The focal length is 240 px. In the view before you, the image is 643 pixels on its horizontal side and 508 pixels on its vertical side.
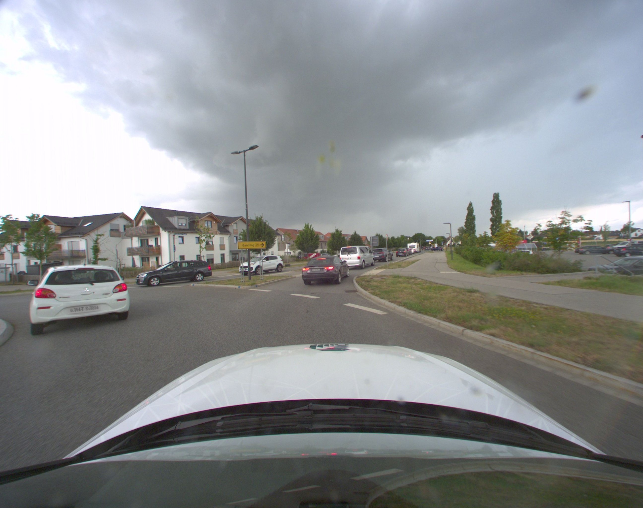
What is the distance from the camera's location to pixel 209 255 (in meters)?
41.0

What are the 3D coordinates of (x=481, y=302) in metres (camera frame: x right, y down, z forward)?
(4.05, 1.28, 6.25)

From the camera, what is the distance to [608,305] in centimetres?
548

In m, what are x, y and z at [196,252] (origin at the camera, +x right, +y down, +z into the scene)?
(-20.88, 0.04, 38.77)

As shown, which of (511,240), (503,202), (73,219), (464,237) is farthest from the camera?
(503,202)

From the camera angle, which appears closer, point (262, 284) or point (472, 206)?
point (262, 284)

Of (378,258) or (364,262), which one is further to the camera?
(378,258)

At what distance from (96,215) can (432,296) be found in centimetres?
5551

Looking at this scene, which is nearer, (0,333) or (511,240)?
(0,333)

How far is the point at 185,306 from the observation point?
7.69 m

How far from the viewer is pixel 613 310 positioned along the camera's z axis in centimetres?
507

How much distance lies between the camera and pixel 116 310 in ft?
18.3

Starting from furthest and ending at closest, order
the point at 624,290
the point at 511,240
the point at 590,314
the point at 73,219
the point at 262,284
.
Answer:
1. the point at 73,219
2. the point at 511,240
3. the point at 262,284
4. the point at 624,290
5. the point at 590,314

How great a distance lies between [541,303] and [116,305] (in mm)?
10131

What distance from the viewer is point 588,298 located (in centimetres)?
628

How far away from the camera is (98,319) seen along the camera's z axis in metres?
5.71

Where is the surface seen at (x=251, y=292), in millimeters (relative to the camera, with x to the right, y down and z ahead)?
(-3175, 1665, 10251)

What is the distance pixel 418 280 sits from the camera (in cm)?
1085

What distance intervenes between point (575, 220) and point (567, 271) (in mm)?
5095

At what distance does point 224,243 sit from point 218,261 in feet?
12.0

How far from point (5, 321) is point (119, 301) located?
10.3 feet

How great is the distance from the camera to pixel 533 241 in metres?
16.0

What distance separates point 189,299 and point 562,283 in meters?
13.5
